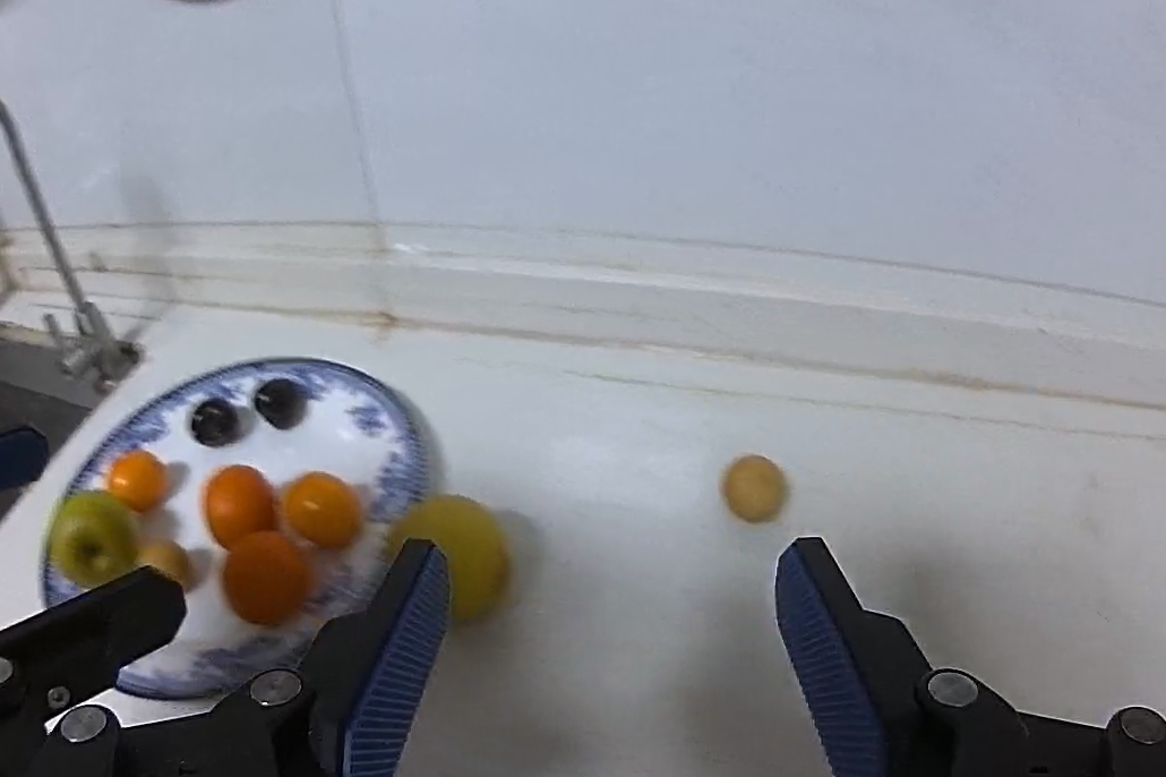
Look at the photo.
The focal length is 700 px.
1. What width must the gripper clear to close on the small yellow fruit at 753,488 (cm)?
About 3.0 centimeters
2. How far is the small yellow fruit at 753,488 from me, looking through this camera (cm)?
About 28.7 centimeters
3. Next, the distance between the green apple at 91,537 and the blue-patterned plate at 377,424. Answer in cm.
About 15.8 centimeters
